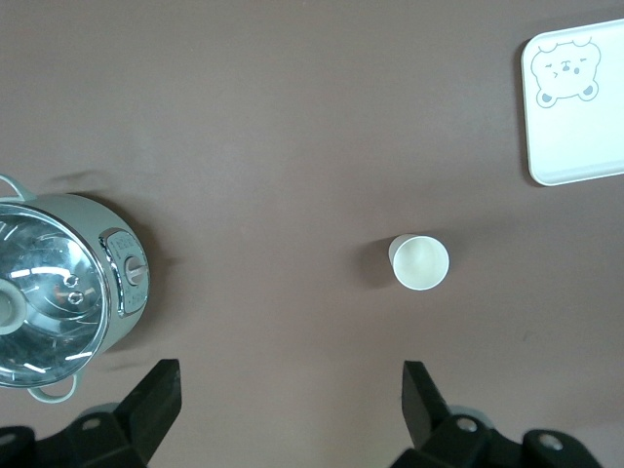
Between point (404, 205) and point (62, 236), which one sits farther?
point (404, 205)

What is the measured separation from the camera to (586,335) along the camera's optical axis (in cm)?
62.9

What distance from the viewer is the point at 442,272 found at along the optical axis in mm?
527

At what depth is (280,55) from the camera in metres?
0.552

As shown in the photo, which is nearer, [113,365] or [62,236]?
[62,236]

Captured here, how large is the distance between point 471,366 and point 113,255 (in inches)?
22.82

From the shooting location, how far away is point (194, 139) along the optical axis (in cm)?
57.0

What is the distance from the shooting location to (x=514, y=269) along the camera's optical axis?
609mm

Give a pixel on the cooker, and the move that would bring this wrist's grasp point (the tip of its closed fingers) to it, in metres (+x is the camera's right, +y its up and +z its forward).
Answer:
(63, 283), offset (-0.333, 0.001, 0.347)

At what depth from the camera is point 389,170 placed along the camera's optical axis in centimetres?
58.1

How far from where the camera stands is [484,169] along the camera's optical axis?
1.909ft

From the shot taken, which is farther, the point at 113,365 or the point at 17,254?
the point at 113,365

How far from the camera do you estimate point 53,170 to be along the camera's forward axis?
0.576 m

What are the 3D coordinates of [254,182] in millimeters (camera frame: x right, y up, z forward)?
(-93, 85, 582)

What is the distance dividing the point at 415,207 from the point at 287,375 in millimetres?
350

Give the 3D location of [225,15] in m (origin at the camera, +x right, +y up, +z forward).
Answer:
(-0.129, 0.323, 0.542)

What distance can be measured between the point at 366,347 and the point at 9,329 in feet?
1.598

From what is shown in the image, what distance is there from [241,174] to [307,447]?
1.580ft
